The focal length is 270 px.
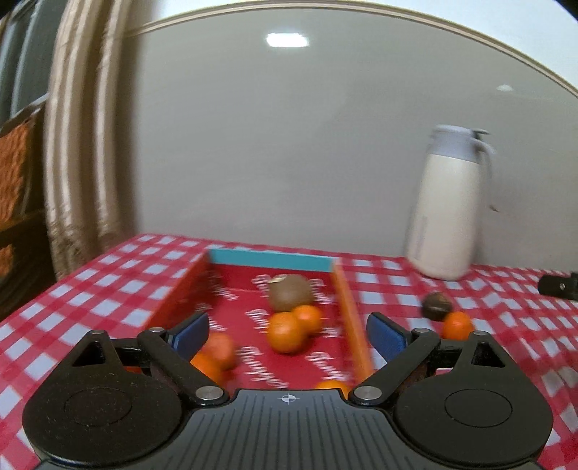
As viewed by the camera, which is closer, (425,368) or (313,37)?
(425,368)

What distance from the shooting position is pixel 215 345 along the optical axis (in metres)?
0.213

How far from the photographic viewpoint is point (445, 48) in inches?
14.64

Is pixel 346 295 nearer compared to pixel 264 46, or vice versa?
pixel 346 295

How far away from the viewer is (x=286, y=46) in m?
0.426

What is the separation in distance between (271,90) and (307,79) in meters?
0.075

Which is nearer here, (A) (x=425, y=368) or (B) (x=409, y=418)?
(B) (x=409, y=418)

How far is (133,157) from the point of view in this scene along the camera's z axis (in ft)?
1.779

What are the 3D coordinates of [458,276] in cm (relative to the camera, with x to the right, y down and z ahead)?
(29.3, 4.5, 39.7)

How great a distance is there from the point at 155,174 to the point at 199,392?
601mm

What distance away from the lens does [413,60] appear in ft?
1.303

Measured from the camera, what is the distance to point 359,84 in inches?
17.09

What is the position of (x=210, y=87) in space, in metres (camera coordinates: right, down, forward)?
(-0.160, -0.337, 0.472)

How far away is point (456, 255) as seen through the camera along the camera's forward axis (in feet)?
1.259

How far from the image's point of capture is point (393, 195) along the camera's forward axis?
49.4 centimetres

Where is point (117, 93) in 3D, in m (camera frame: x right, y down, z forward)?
(-0.425, -0.392, 0.492)

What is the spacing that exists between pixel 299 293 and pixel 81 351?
233 mm

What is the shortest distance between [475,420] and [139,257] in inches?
19.07

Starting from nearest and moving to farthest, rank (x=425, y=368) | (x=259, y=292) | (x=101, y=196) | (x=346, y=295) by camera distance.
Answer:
(x=425, y=368)
(x=346, y=295)
(x=259, y=292)
(x=101, y=196)

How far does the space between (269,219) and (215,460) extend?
51.8 cm

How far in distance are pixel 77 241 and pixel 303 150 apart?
52.7 cm

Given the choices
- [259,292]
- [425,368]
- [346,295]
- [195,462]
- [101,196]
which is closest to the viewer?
[195,462]

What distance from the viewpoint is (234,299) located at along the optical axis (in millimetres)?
325
